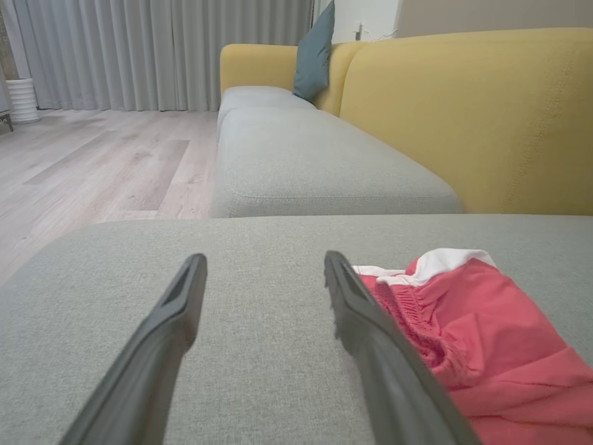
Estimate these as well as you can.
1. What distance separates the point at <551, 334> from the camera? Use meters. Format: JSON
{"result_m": 0.218}
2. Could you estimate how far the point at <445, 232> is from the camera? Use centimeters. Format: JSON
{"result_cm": 44.2}
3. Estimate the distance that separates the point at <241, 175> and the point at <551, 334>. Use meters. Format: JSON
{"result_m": 0.575}
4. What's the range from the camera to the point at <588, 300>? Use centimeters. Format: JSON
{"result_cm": 32.0}
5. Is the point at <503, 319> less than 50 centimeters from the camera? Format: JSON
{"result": true}
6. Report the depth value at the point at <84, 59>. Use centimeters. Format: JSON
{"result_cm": 298.5}
